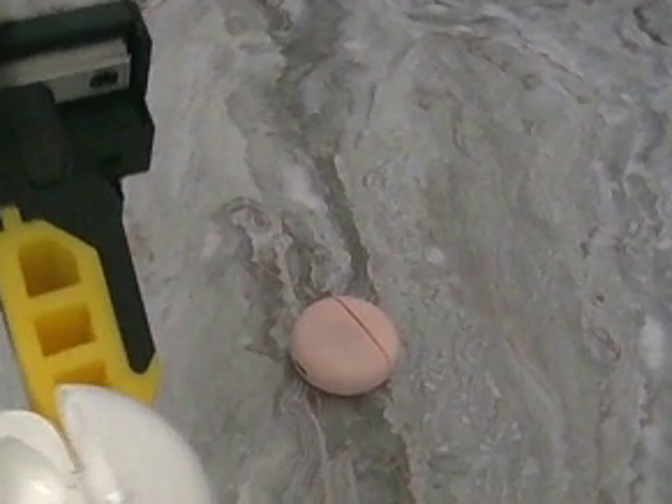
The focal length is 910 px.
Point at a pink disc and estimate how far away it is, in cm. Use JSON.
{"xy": [342, 345], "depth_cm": 40.6}
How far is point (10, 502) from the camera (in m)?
0.160
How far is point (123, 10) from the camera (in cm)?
18.1
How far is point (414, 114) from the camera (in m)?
0.530
